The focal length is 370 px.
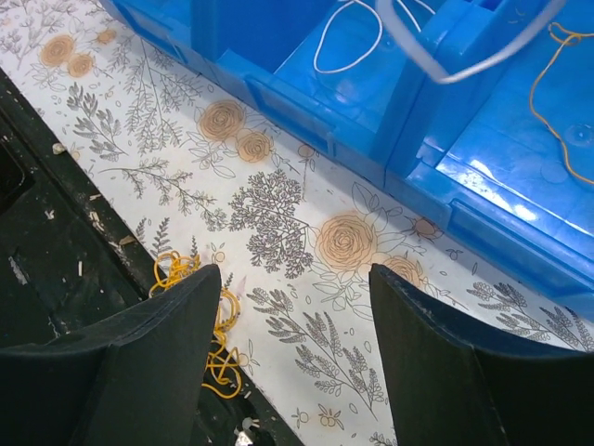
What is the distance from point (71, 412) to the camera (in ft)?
0.187

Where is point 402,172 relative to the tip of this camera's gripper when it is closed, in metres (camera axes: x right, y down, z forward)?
(0.058, -0.049, 0.046)

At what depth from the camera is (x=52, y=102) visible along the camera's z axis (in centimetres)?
34.7

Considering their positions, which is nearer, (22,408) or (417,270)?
(22,408)

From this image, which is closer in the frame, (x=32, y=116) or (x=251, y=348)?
(x=251, y=348)

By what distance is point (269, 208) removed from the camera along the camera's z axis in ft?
0.880

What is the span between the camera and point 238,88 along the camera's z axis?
258 mm

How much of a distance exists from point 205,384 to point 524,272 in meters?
0.206

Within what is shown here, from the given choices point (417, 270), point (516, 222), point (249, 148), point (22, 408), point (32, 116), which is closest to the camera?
point (22, 408)

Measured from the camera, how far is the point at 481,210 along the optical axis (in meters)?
0.184

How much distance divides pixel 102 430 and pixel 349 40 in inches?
12.18

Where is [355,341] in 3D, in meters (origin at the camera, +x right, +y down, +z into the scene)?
(0.037, 0.072, 0.229)

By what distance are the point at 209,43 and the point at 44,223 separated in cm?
21.0

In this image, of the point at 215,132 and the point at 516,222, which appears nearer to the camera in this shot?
the point at 516,222

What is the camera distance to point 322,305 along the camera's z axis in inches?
9.43

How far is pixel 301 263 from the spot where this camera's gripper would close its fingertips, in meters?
0.102

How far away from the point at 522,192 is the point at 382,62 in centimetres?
14.2

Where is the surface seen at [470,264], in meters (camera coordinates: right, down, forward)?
(0.109, 0.024, 0.230)

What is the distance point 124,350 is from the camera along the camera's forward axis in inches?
2.70

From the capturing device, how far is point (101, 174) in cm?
30.8

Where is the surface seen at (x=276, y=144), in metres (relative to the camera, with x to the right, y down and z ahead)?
(-0.017, -0.064, 0.284)

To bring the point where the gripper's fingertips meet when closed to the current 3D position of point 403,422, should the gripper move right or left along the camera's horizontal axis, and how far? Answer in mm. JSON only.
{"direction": "right", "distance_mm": 32}

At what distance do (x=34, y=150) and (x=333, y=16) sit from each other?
302 millimetres

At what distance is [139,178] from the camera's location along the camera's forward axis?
29.9 cm

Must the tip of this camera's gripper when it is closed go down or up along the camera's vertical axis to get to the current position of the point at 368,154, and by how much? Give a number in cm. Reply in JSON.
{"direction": "up", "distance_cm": 6.0}

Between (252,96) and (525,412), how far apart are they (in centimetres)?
23.8

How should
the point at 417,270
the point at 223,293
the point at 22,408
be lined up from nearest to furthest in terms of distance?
the point at 22,408 < the point at 417,270 < the point at 223,293
